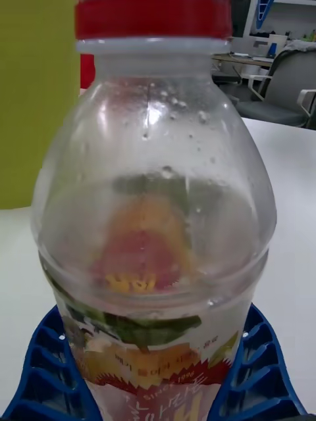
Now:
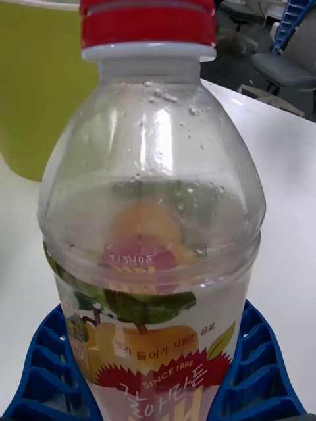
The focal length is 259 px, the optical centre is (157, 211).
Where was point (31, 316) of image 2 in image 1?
out of view
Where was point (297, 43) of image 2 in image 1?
[275, 89]
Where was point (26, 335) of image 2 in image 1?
out of view
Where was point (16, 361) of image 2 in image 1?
out of view
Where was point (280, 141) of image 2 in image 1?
[284, 148]
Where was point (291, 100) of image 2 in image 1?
hidden
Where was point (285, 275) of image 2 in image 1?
out of view
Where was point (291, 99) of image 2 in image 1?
hidden
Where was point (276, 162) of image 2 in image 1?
[286, 166]
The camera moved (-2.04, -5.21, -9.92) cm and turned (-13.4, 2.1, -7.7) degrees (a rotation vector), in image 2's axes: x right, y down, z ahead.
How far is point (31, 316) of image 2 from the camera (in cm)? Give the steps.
Same point in image 1: out of view, so can't triangulate
Estimated depth ≈ 27.1 cm
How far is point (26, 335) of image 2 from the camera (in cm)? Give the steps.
Same point in image 1: out of view, so can't triangulate
Estimated depth ≈ 25.8 cm
